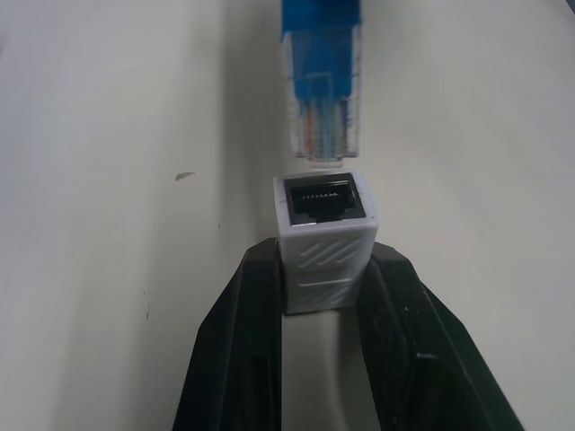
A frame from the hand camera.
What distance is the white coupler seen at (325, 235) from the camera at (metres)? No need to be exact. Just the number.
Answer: 0.07
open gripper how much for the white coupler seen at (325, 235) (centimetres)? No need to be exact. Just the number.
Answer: 2
